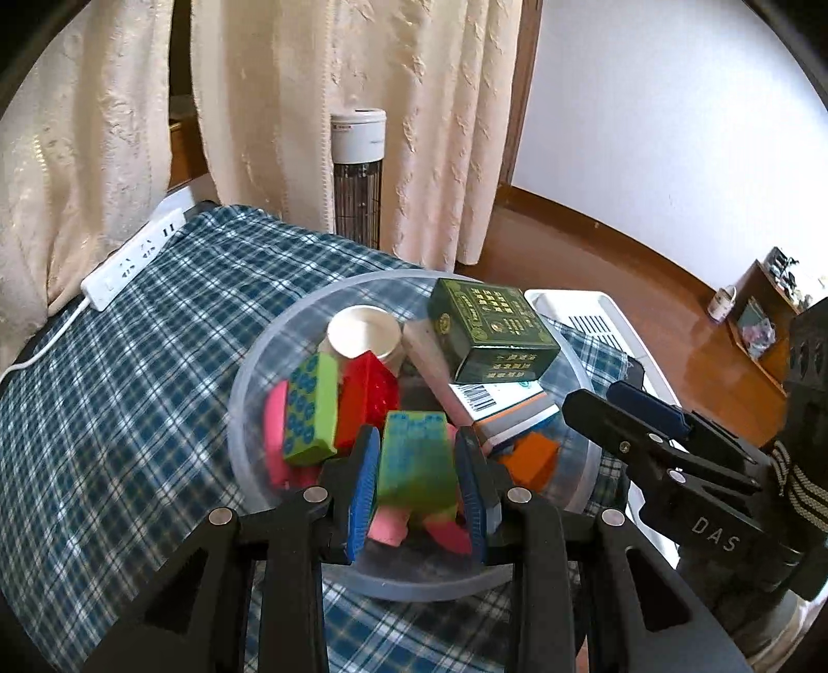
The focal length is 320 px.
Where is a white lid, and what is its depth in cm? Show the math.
Pixel: (363, 332)
Edges: (327, 328), (401, 337)
Size in the image = sqrt((401 - 327)^2 + (337 - 328)^2) = 75 px
Physical size: about 5.1 cm
Distance = focal length * physical size / size in the image = 320 * 5.1 / 75 = 21.8 cm
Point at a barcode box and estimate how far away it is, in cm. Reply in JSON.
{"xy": [497, 404], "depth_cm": 18.1}
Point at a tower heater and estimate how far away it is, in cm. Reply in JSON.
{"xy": [357, 176], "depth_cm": 53.6}
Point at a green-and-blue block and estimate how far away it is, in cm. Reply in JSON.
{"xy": [414, 461], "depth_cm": 10.9}
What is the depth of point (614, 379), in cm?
22.9
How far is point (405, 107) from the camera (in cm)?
60.8
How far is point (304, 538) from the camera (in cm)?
6.1
